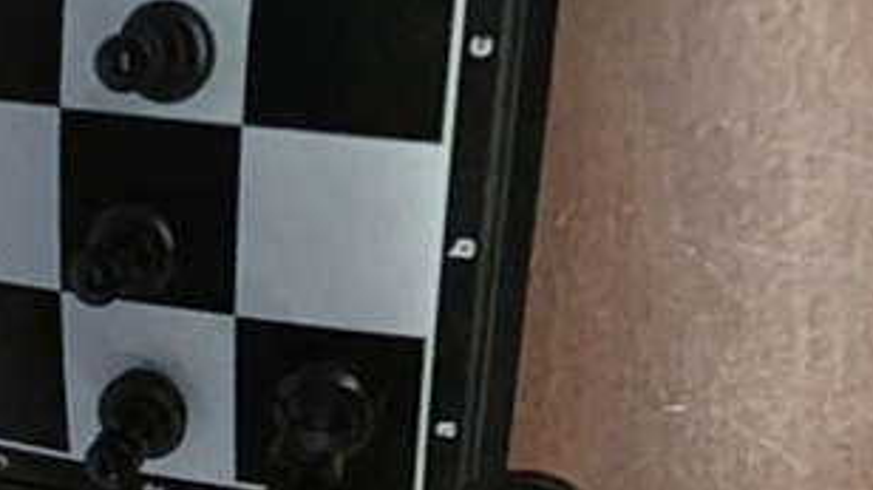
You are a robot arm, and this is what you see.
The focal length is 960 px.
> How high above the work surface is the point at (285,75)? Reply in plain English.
It's 1.7 cm up.
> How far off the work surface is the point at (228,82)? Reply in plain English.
It's 1.7 cm up.
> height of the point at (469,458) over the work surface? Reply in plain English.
Its height is 1.6 cm.
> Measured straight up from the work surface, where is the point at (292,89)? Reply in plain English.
It's 1.7 cm up.
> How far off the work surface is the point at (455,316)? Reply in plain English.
It's 1.7 cm up.
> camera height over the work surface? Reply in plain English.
The camera is at 16.1 cm.
